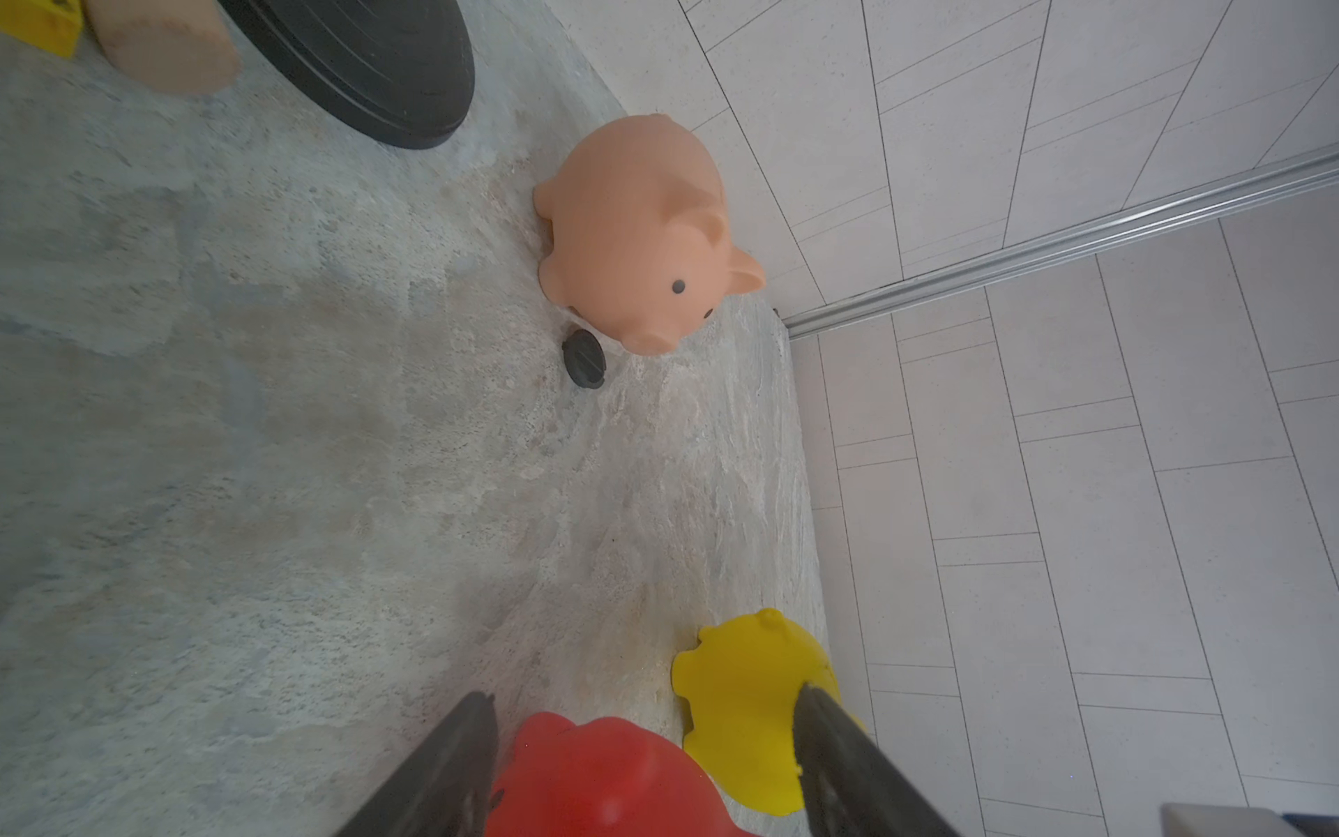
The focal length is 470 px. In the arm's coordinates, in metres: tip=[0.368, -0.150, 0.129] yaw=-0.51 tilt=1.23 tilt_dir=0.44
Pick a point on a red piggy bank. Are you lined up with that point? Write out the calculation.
Red piggy bank: at (597, 780)
Spot straight below the gripper: (347, 687)
Offset right in the image ≈ 0.047 m
Offset up in the image ≈ -0.024 m
Image right, in the arm's axes = (cos(yaw), sin(yaw)) = (cos(-0.51), sin(-0.51)) = (0.873, -0.488)
Image up, in the arm's axes = (-sin(yaw), cos(yaw)) = (0.488, 0.873)
Move = offset right · image right + offset up · image up = 0.047 · (0.873, -0.488) + (-0.024) · (0.488, 0.873) = (0.029, -0.044) m
Goal = tip + move = (0.368, -0.150) + (0.029, -0.044) = (0.397, -0.194) m
Distance to move = √(0.029² + (-0.044)²) = 0.053 m
Lined up (within 0.02 m)? 0.053 ≥ 0.02, so no
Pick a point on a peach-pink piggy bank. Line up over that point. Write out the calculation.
Peach-pink piggy bank: at (644, 266)
Spot straight below the gripper: (347, 687)
Offset right in the image ≈ 0.061 m
Offset up in the image ≈ 0.174 m
Image right, in the arm's axes = (cos(yaw), sin(yaw)) = (cos(-0.51), sin(-0.51)) = (0.873, -0.488)
Image up, in the arm's axes = (-sin(yaw), cos(yaw)) = (0.488, 0.873)
Move = offset right · image right + offset up · image up = 0.061 · (0.873, -0.488) + 0.174 · (0.488, 0.873) = (0.138, 0.122) m
Goal = tip + move = (0.368, -0.150) + (0.138, 0.122) = (0.506, -0.028) m
Distance to move = √(0.138² + 0.122²) = 0.184 m
Already lined up (within 0.02 m)? 0.184 ≥ 0.02, so no
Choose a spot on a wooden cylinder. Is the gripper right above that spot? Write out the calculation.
Wooden cylinder: at (164, 42)
Spot straight below the gripper: (347, 687)
Offset right in the image ≈ -0.096 m
Offset up in the image ≈ 0.148 m
Image right, in the arm's axes = (cos(yaw), sin(yaw)) = (cos(-0.51), sin(-0.51)) = (0.873, -0.488)
Image up, in the arm's axes = (-sin(yaw), cos(yaw)) = (0.488, 0.873)
Move = offset right · image right + offset up · image up = -0.096 · (0.873, -0.488) + 0.148 · (0.488, 0.873) = (-0.012, 0.176) m
Goal = tip + move = (0.368, -0.150) + (-0.012, 0.176) = (0.356, 0.026) m
Distance to move = √((-0.012)² + 0.176²) = 0.176 m
Lined up (within 0.02 m)? 0.176 ≥ 0.02, so no
